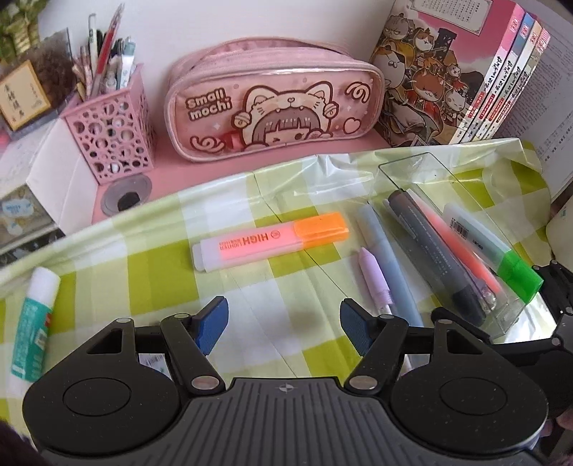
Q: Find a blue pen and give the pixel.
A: [389, 258]
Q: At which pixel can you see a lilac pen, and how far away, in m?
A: [374, 276], 0.185 metres
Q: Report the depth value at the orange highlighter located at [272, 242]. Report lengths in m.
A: 0.195
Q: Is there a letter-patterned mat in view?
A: no
